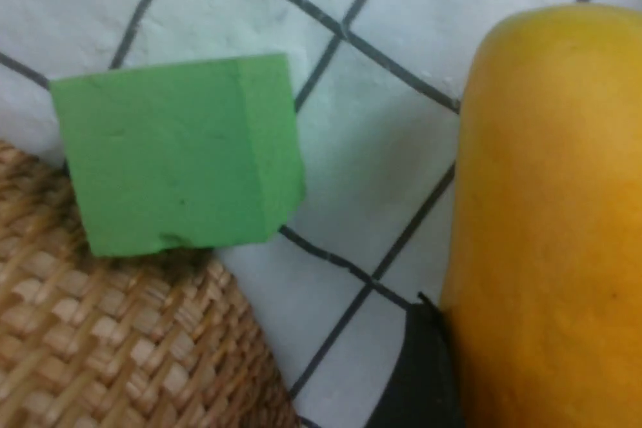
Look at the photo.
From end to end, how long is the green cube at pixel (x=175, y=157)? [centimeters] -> Around 4.5 cm, longest side.
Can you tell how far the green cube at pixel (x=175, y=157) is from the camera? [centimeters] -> Roughly 10.0 cm from the viewpoint.
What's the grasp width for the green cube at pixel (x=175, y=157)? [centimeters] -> My estimate is 3.2 cm.
